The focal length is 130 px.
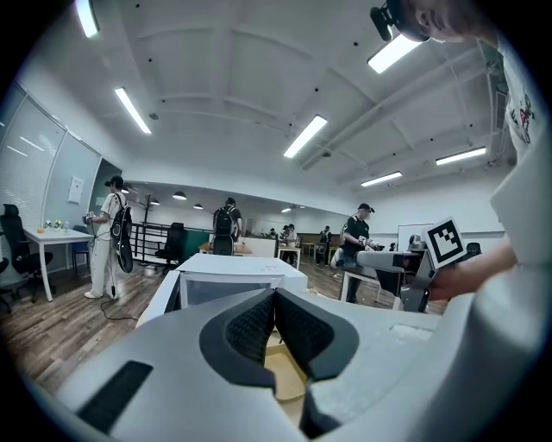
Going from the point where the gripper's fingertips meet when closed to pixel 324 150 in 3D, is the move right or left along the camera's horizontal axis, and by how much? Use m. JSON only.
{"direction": "right", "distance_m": 1.274}

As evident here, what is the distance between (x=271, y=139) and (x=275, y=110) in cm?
93.3

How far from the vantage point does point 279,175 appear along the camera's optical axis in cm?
382.0

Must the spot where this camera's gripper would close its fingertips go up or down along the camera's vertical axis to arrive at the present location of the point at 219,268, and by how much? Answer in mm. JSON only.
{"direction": "down", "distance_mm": 109}

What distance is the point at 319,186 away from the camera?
14.204ft

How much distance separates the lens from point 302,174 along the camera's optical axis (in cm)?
410.8

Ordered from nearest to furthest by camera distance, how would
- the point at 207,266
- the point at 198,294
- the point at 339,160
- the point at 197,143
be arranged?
the point at 207,266 → the point at 198,294 → the point at 197,143 → the point at 339,160

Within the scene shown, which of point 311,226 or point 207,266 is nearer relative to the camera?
point 207,266

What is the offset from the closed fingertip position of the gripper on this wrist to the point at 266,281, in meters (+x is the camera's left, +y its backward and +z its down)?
(0.041, -0.309, 0.150)

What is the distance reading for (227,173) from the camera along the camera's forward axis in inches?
129.19

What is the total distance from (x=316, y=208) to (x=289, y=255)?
2.103m

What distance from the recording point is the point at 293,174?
13.104 ft

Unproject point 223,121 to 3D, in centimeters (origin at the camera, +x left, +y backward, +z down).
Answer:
(129.0, -264.4, -250.0)

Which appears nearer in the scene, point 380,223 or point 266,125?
point 266,125

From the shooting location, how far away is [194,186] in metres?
2.989

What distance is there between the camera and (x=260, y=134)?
3.072 metres

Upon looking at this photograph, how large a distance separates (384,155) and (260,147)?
3.566 meters

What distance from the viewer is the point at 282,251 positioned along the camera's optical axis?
4914 millimetres

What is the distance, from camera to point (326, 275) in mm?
3860

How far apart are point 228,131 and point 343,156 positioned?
2990 mm

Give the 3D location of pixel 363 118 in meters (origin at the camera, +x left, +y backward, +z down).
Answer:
(-1.722, -1.877, -2.030)

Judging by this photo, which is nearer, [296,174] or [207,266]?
[207,266]

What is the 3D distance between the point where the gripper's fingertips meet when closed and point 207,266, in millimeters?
418

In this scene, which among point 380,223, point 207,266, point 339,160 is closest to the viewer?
point 207,266

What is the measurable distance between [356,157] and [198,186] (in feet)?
14.549

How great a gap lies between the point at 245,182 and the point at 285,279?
338.8cm

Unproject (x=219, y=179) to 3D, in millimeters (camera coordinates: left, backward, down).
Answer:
(1485, -3200, -1105)
